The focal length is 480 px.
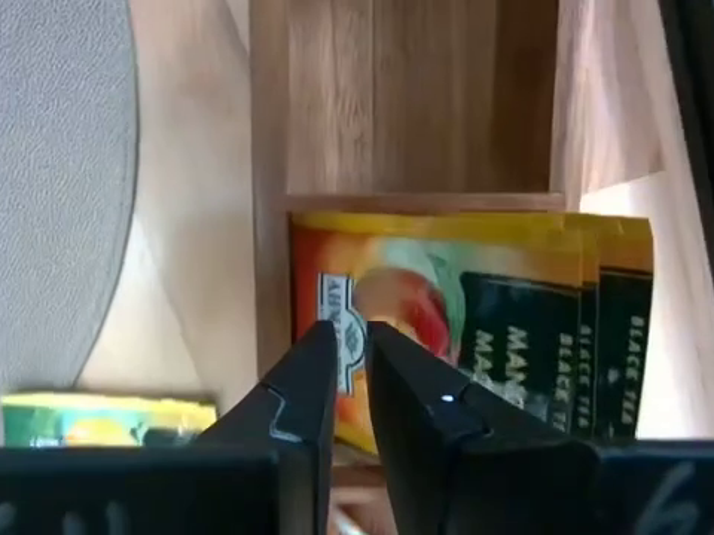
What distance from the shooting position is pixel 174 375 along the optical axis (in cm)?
16.8

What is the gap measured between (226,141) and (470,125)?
0.266 feet

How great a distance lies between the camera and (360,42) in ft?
0.52

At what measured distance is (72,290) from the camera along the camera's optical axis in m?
0.16

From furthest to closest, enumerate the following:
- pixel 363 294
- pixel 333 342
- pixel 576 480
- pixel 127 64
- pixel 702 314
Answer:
pixel 702 314 → pixel 127 64 → pixel 363 294 → pixel 333 342 → pixel 576 480

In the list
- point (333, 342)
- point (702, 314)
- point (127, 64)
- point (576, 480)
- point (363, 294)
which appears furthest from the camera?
point (702, 314)

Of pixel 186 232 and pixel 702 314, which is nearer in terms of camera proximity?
pixel 186 232

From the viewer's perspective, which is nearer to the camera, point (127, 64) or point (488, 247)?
point (488, 247)

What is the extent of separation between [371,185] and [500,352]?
0.261ft

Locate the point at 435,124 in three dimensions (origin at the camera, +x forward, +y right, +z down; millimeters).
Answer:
(163, 25, -47)

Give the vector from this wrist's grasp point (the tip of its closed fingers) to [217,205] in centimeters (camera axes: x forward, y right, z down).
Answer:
(5.1, -4.8, -3.9)

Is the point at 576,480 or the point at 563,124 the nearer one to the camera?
the point at 576,480

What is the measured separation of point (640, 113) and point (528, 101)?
39 mm

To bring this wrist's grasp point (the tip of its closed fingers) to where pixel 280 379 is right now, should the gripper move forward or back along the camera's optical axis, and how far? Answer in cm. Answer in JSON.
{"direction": "back", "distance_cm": 3.4}

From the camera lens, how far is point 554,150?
6.48 inches

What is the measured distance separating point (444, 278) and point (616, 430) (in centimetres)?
4.4

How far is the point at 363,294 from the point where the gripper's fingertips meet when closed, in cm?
1.5

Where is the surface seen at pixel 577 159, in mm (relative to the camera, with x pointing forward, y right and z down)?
(167, 73, -36)

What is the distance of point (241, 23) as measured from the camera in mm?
153

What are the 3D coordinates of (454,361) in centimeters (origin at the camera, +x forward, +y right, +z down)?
(10.7, 2.1, 2.0)

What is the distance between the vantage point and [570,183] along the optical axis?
0.544 ft

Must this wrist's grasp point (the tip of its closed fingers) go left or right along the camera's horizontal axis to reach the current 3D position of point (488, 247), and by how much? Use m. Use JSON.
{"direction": "right", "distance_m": 0.026}

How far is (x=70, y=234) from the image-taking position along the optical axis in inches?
6.17

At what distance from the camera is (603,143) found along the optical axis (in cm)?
17.0

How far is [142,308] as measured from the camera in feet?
0.54

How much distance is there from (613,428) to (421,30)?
127mm
